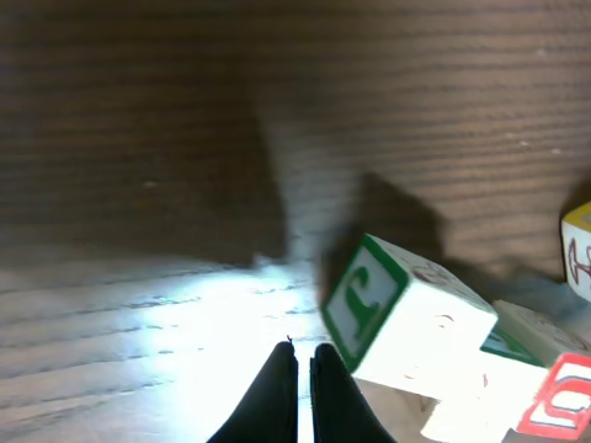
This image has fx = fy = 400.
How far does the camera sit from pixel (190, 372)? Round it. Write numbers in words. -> Twelve centimetres
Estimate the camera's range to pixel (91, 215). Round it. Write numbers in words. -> Ten centimetres
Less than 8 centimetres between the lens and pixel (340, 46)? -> No
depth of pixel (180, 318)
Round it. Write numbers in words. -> Eleven centimetres
